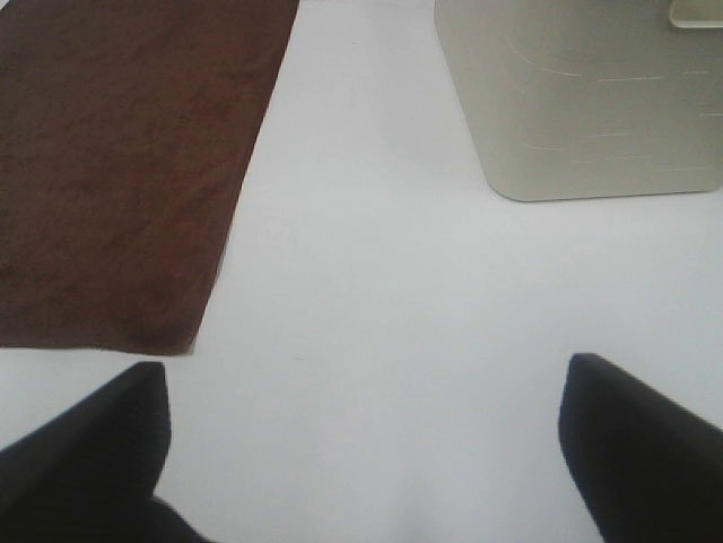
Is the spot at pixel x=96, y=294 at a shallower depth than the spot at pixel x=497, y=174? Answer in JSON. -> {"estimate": true}
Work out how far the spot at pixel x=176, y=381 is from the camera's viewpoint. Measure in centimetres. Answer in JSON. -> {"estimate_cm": 37.3}
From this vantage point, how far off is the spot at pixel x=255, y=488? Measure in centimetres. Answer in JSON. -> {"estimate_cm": 33.3}
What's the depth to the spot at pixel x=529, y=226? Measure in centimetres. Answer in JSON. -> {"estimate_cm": 46.8}
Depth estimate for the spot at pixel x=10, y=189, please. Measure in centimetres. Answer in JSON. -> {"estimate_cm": 47.4}
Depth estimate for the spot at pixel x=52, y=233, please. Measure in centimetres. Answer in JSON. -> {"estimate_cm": 44.7}
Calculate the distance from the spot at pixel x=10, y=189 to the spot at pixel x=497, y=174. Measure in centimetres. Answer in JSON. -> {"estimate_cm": 40.6}
